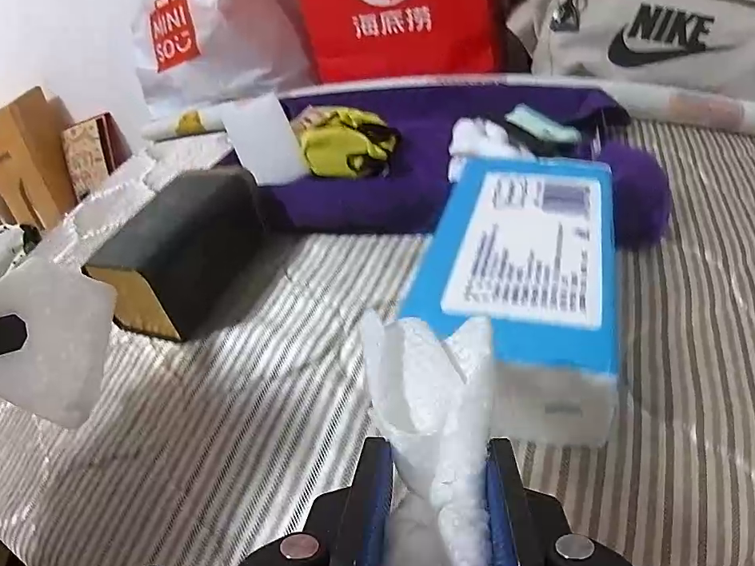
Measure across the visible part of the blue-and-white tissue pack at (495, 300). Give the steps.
Real size: about 8.7 cm
Opposite edges: (405, 299), (616, 303)
Size in pixels = sqrt((616 - 405)^2 + (303 - 299)^2) = 211 px
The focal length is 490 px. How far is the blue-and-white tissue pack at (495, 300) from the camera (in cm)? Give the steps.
Depth = focal length * real size / size in pixels = 490 * 8.7 / 211 = 20.2 cm
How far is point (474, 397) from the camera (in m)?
0.122
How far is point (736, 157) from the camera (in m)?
0.383
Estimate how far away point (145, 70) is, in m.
0.525
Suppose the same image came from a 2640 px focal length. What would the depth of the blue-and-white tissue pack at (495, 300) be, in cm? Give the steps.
Depth = focal length * real size / size in pixels = 2640 * 8.7 / 211 = 108.9 cm
